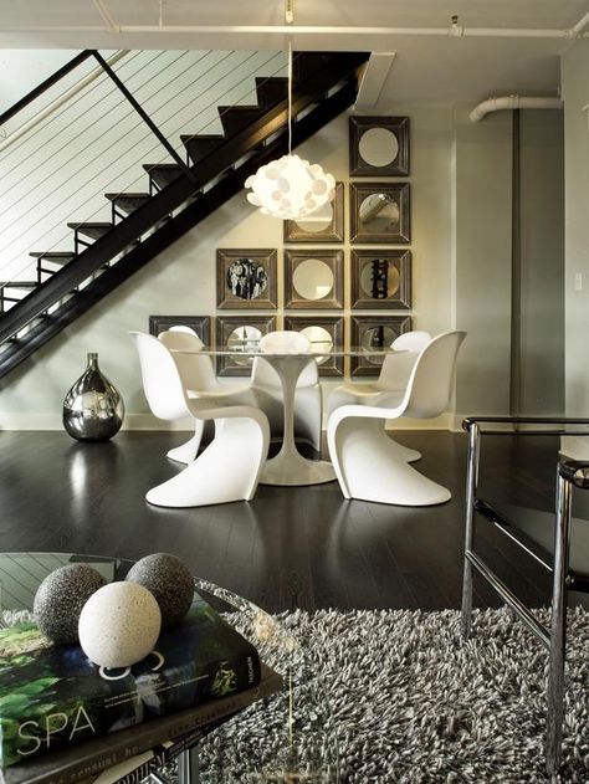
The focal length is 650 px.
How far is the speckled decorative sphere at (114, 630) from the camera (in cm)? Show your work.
Opposite edges: (119, 581), (119, 668)
Physical size ≈ 9.7 cm
Size in pixels = 668 − 581 = 87 px
Depth = focal length × physical size ÷ size in pixels = 650 × 9.7 ÷ 87 = 72.5 cm
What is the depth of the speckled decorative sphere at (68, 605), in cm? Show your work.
Opposite edges: (88, 563), (50, 641)
Physical size ≈ 10.9 cm
Size in pixels = √((88 − 50)² + (641 − 563)²) = 87 px
Depth = focal length × physical size ÷ size in pixels = 650 × 10.9 ÷ 87 = 81.4 cm
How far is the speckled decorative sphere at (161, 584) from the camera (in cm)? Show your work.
Opposite edges: (139, 559), (185, 616)
Physical size ≈ 9.6 cm
Size in pixels = √((185 − 139)² + (616 − 559)²) = 73 px
Depth = focal length × physical size ÷ size in pixels = 650 × 9.6 ÷ 73 = 85.5 cm
